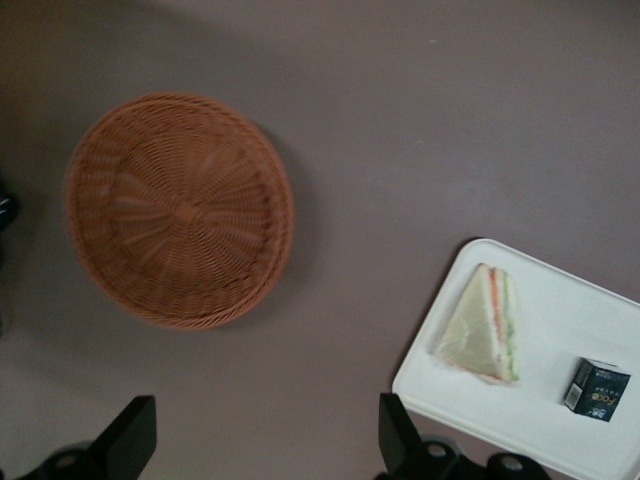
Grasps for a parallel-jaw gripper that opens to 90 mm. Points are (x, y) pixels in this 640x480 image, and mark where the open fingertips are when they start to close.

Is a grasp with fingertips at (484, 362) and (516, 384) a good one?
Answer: Yes

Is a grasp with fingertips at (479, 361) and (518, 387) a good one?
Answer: Yes

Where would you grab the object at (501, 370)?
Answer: [[495, 359], [519, 378]]

